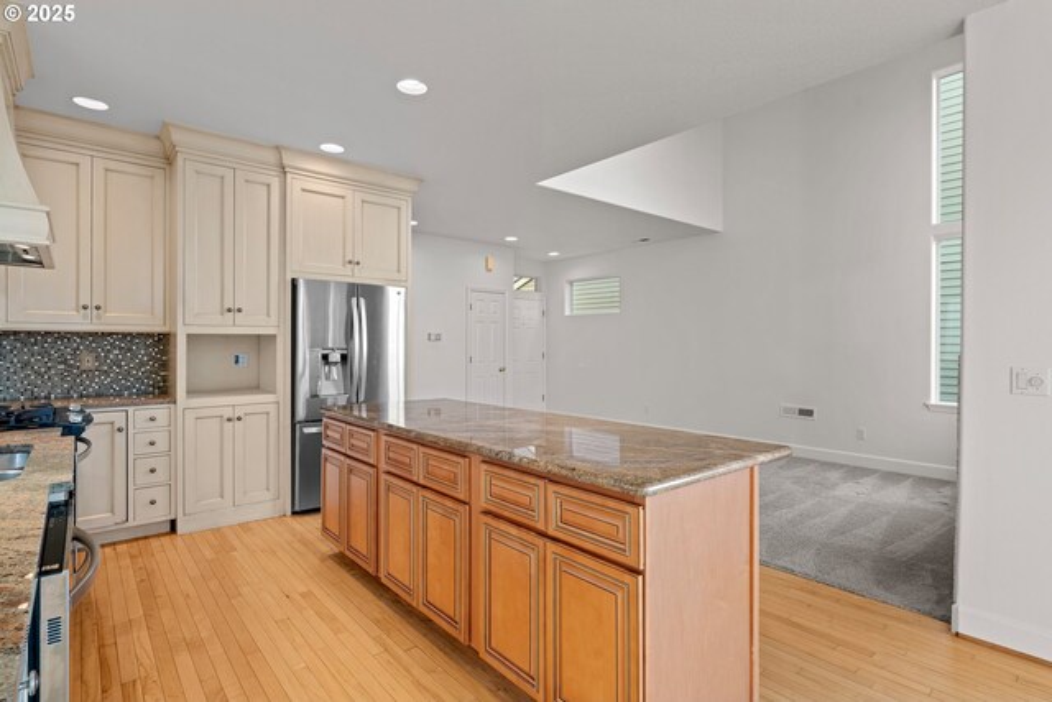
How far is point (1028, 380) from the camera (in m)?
2.14
